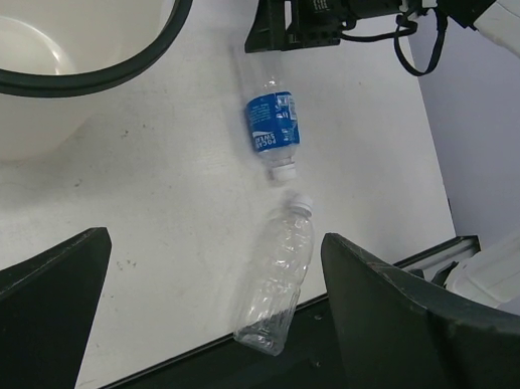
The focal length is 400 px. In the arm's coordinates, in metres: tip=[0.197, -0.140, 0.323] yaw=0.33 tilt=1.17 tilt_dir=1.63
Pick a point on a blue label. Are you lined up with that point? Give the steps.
Blue label: at (271, 113)
Spot straight below the gripper: (66, 260)
Error right in the image ≈ 0.222 m
Error up in the image ≈ 0.192 m
Image right, in the arm's axes = (cos(yaw), sin(yaw)) = (cos(0.33), sin(0.33)) = (0.946, 0.324)
Image up, in the arm's axes = (-sin(yaw), cos(yaw)) = (-0.324, 0.946)
Move = error right · image right + error up · image up = 0.222 · (0.946, 0.324) + 0.192 · (-0.324, 0.946) = (0.148, 0.254) m
New position = tip + move = (0.197, -0.140) + (0.148, 0.254) = (0.345, 0.114) m
Length of the move = √(0.148² + 0.254²) = 0.294 m
Lined up (within 0.02 m)? 0.294 ≥ 0.02, so no
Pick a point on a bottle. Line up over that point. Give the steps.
Bottle: at (286, 243)
Spot straight below the gripper: (66, 260)
Error right in the image ≈ 0.269 m
Error up in the image ≈ 0.028 m
Image right, in the arm's axes = (cos(yaw), sin(yaw)) = (cos(0.33), sin(0.33)) = (0.946, 0.324)
Image up, in the arm's axes = (-sin(yaw), cos(yaw)) = (-0.324, 0.946)
Move = error right · image right + error up · image up = 0.269 · (0.946, 0.324) + 0.028 · (-0.324, 0.946) = (0.245, 0.114) m
New position = tip + move = (0.197, -0.140) + (0.245, 0.114) = (0.442, -0.026) m
Length of the move = √(0.245² + 0.114²) = 0.270 m
Lined up before moving (within 0.02 m)? 0.270 ≥ 0.02, so no
